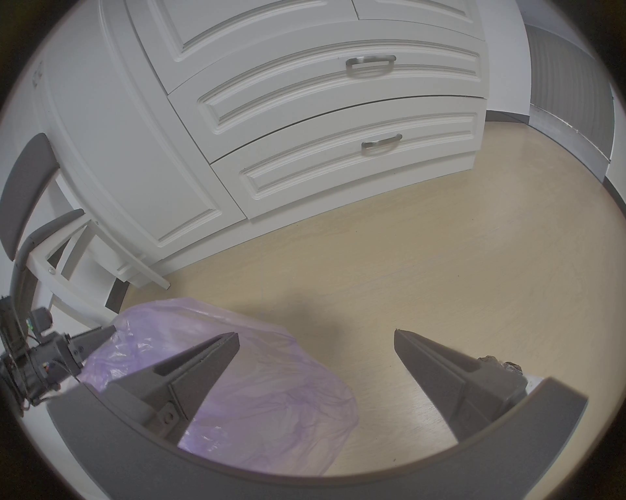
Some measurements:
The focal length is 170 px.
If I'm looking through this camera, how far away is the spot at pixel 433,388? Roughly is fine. The spot at pixel 433,388 sits about 5 centimeters away.
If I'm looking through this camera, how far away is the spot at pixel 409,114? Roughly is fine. The spot at pixel 409,114 sits about 30 centimeters away.
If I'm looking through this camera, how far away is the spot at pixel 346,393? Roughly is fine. The spot at pixel 346,393 sits about 22 centimeters away.
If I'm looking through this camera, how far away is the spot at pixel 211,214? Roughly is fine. The spot at pixel 211,214 sits about 43 centimeters away.
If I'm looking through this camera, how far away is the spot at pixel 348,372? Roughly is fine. The spot at pixel 348,372 sits about 24 centimeters away.
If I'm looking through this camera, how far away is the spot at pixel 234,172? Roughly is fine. The spot at pixel 234,172 sits about 35 centimeters away.
